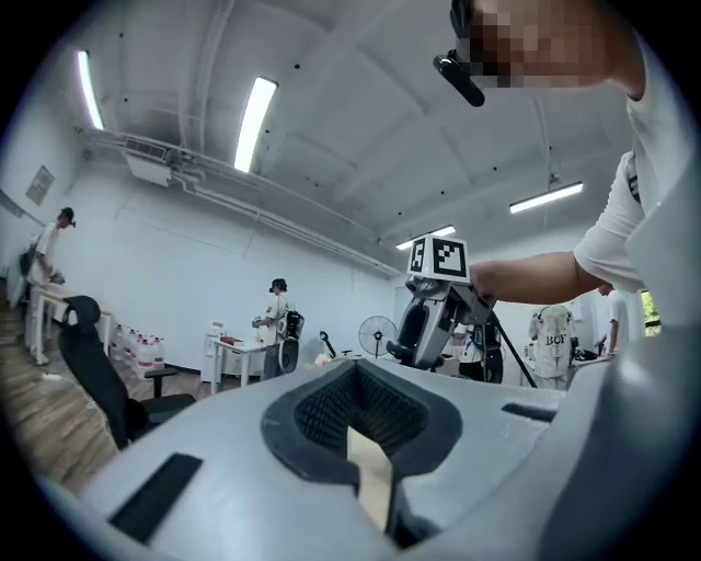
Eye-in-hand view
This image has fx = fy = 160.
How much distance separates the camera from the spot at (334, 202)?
It's 3.62m away.
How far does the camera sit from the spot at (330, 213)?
Maybe 3.71m.
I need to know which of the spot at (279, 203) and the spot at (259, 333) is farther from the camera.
The spot at (279, 203), by depth.
